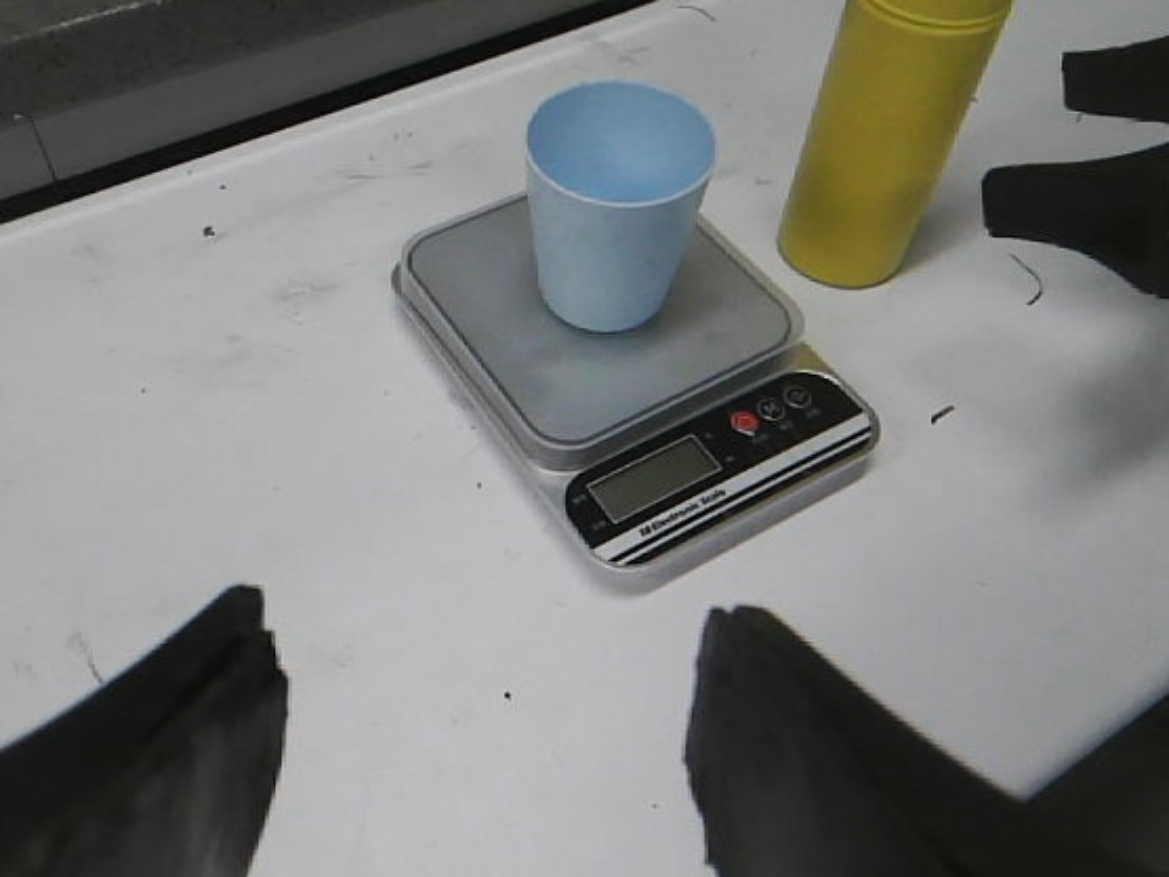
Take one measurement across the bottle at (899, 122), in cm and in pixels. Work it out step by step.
Physical size ≈ 6.1 cm
Edge pixels: (819, 98), (954, 139)
Apparent size = √((954 - 819)² + (139 - 98)²) = 141 px
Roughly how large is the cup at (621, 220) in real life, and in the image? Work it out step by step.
Physical size ≈ 10.1 cm
Edge pixels: (621, 80), (621, 329)
Apparent size = 329 - 80 = 249 px
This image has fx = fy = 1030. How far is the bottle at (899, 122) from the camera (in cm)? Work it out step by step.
Distance from the camera = focal length · physical size / apparent size = 1030 · 6.1 / 141 = 44.6 cm
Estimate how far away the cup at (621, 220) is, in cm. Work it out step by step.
Distance from the camera = focal length · physical size / apparent size = 1030 · 10.1 / 249 = 41.8 cm
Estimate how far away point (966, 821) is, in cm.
7.6
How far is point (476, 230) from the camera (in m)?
0.490
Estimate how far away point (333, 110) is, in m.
0.615
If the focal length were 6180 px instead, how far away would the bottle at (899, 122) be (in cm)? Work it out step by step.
Distance from the camera = focal length · physical size / apparent size = 6180 · 6.1 / 141 = 267.4 cm
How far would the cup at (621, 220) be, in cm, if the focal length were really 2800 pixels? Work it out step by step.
Distance from the camera = focal length · physical size / apparent size = 2800 · 10.1 / 249 = 113.6 cm
